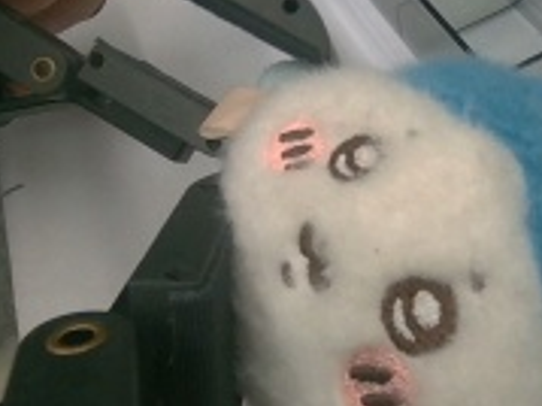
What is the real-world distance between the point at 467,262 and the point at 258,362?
0.027 meters

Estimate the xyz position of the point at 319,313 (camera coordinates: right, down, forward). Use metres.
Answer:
(0.005, 0.011, 0.069)

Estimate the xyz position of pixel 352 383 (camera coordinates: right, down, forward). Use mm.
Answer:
(9, 18, 68)

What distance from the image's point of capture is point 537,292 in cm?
6.8

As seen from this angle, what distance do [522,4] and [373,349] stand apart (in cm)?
21.5

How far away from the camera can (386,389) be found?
66 mm

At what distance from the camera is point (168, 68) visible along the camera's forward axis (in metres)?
0.273

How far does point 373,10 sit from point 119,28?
4.43 inches

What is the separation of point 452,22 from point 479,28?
0.040 ft

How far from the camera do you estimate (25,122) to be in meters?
0.276

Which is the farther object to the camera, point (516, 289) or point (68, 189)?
point (68, 189)

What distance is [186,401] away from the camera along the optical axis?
71mm

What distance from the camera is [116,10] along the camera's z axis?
0.988ft

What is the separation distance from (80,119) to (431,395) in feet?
0.755

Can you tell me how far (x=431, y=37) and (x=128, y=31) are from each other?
0.470 ft

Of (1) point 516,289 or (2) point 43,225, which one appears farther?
(2) point 43,225

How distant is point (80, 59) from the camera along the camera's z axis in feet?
0.425

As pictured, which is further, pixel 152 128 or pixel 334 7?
pixel 334 7

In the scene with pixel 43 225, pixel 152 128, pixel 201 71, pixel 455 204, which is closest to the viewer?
pixel 455 204

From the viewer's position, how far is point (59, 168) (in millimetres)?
258

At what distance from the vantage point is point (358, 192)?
0.214 feet

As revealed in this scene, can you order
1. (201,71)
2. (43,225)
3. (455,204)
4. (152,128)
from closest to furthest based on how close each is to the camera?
(455,204) < (152,128) < (43,225) < (201,71)

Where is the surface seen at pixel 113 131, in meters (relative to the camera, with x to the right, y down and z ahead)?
(-0.060, -0.028, 0.261)
